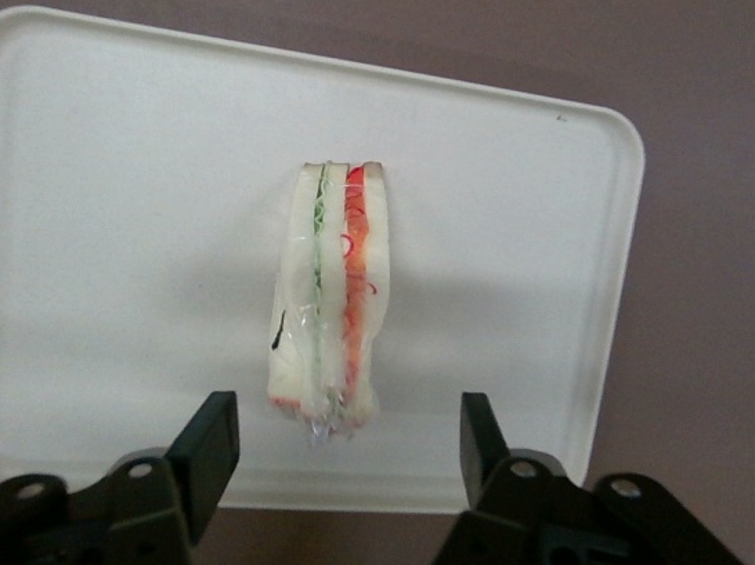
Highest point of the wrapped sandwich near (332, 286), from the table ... 0.106 m
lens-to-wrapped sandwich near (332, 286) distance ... 0.256 m
